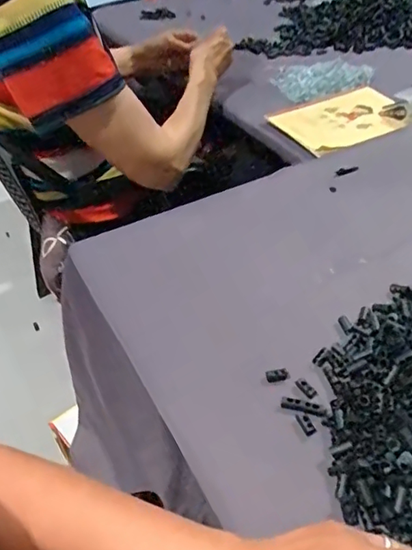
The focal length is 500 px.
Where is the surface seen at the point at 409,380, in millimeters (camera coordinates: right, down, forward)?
(165, 86, 412)

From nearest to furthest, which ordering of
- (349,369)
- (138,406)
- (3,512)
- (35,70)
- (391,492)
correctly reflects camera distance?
(3,512)
(391,492)
(349,369)
(35,70)
(138,406)

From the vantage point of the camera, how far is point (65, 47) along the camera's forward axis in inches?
23.95

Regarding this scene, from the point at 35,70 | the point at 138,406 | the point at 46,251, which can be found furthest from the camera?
the point at 46,251

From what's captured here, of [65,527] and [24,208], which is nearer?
[65,527]

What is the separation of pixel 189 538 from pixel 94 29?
589 mm

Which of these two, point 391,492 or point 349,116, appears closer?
point 391,492

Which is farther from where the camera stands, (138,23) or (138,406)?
(138,23)

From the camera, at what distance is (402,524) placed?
34.8cm

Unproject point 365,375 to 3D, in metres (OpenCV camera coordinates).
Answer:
(0.135, 0.086, 0.426)

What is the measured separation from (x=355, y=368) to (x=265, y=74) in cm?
73.3

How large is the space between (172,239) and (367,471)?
13.65 inches

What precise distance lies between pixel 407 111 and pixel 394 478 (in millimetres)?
637

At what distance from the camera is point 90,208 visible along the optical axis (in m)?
0.83

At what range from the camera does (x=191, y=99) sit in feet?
2.62

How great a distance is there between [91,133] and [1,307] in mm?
722

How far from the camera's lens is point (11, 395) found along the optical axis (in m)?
1.18

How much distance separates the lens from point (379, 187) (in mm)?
674

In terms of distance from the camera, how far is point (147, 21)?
1.25m

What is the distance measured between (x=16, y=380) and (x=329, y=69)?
96.8 centimetres

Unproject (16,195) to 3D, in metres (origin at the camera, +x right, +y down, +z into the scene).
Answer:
(-0.309, -0.128, 0.814)

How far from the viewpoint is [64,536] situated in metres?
0.30

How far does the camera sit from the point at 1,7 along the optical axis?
55.2 centimetres
